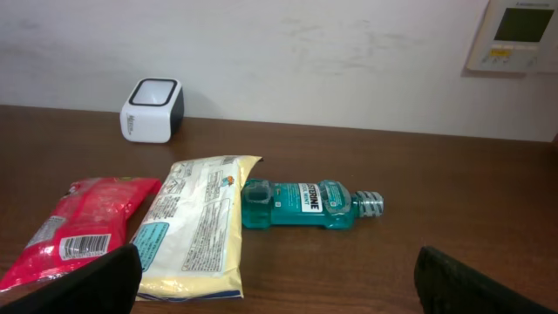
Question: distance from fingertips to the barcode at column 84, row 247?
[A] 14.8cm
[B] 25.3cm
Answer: B

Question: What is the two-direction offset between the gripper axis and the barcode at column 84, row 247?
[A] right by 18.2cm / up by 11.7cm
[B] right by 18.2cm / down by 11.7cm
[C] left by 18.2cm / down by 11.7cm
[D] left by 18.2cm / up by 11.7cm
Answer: C

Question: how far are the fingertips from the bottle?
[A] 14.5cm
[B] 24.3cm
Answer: B

